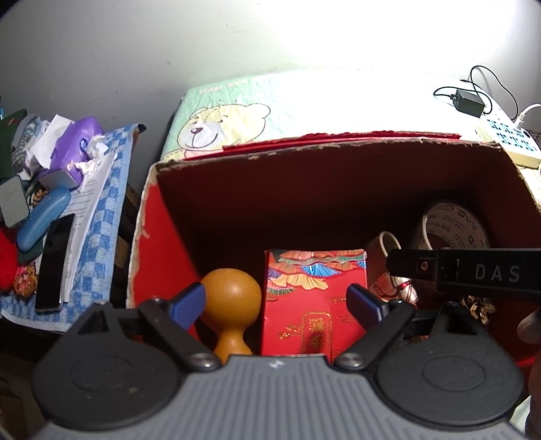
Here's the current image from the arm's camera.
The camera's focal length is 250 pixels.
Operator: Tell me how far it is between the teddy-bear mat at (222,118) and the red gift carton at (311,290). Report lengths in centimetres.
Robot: From the teddy-bear mat at (222,118) to the red gift carton at (311,290) it is 31.9 cm.
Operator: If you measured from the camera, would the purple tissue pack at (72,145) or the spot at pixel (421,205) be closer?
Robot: Of the purple tissue pack at (72,145) and the spot at pixel (421,205), the one in front from the camera's view is the spot at pixel (421,205).
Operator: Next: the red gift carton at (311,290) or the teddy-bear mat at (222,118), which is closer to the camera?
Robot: Checking the red gift carton at (311,290) against the teddy-bear mat at (222,118), the one with less depth is the red gift carton.
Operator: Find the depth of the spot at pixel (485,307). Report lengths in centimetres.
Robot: The spot at pixel (485,307) has a depth from the camera of 16.4 cm.
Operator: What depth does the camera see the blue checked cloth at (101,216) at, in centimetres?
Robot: Measured from the camera, the blue checked cloth at (101,216) is 31.3 cm away.
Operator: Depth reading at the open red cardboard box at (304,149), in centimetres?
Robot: The photo places the open red cardboard box at (304,149) at a depth of 15.2 cm.
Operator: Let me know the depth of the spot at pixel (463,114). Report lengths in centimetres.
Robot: The spot at pixel (463,114) lies at roughly 37.7 cm from the camera.
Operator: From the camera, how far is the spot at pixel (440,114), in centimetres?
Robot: The photo places the spot at pixel (440,114) at a depth of 37.5 cm.
